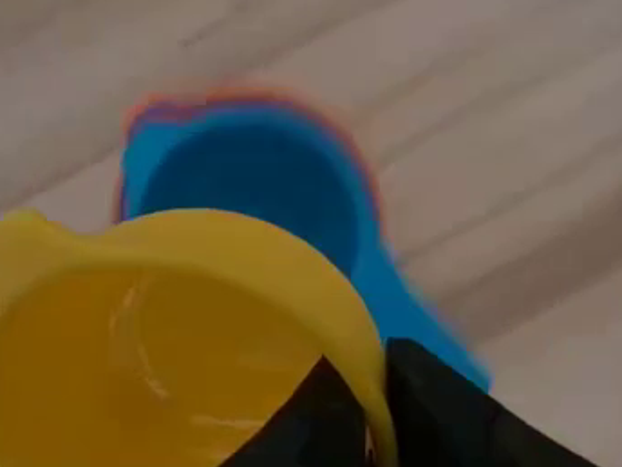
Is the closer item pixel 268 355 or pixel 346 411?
pixel 346 411

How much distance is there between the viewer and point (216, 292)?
121mm

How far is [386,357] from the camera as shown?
93 millimetres

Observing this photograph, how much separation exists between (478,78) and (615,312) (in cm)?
11.8

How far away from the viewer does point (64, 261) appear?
96 mm

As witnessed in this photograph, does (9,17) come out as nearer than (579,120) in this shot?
Yes

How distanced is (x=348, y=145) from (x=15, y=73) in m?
0.126

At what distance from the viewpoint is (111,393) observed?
4.71 inches

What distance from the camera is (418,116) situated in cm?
23.4

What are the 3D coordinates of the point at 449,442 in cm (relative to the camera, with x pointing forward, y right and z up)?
(6.4, 1.6, -2.3)

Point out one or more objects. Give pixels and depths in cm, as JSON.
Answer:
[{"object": "yellow cup", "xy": [150, 348], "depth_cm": 12.4}]

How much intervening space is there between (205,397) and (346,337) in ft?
0.161

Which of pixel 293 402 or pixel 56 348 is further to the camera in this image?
pixel 56 348

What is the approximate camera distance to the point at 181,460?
0.395 ft

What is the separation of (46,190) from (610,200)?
0.228 metres

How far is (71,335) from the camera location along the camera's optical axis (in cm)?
11.3

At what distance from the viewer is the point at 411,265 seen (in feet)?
0.790

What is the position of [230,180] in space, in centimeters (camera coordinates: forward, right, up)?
(21.6, -2.9, 1.9)
